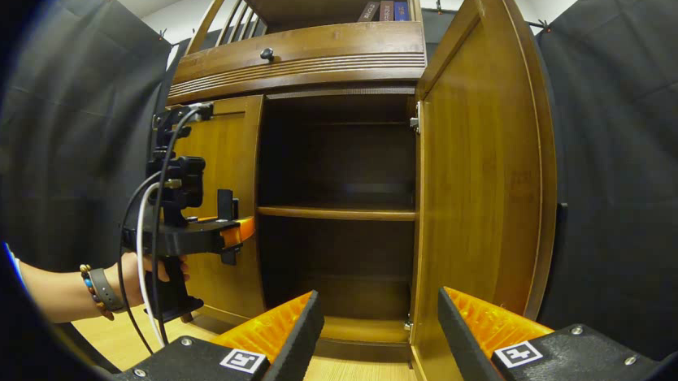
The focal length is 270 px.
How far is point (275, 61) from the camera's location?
450 mm

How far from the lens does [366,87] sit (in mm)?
419

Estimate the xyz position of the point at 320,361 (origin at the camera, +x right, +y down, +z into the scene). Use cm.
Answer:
(-5.9, 44.1, 47.2)

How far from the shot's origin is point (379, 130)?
0.758 meters

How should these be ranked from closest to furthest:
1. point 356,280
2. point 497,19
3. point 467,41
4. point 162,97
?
point 497,19 → point 467,41 → point 356,280 → point 162,97

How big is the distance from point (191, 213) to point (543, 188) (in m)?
0.571

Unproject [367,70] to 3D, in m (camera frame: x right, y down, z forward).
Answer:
(0.045, -0.237, 0.408)

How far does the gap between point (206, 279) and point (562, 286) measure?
47.67 inches

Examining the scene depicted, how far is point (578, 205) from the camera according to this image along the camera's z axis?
691 mm

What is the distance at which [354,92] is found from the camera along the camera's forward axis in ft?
1.399

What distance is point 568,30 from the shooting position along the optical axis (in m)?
0.600

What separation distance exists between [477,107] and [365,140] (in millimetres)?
620

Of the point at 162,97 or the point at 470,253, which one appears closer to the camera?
the point at 470,253

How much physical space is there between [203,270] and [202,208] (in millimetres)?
155

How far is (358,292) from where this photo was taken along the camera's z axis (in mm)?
690

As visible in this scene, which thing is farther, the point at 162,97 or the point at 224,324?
the point at 162,97

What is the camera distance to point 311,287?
725 millimetres

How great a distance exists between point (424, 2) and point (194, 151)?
1298 millimetres

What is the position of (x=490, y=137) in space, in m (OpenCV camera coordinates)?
(0.095, -0.037, 0.142)

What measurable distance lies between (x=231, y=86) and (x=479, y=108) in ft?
1.587

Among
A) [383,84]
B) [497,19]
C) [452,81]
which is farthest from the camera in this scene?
[383,84]

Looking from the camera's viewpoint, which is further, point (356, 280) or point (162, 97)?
point (162, 97)

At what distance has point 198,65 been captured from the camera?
491 mm
